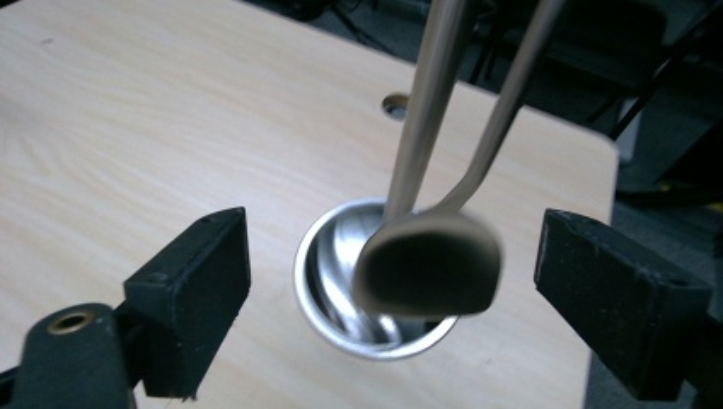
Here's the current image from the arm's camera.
the spot at [705, 230] z-depth = 113.3 centimeters
larger camera distance the spot at [347, 58] or the spot at [263, 118] = the spot at [347, 58]
the spot at [549, 120] distance from viewpoint = 45.0 centimeters
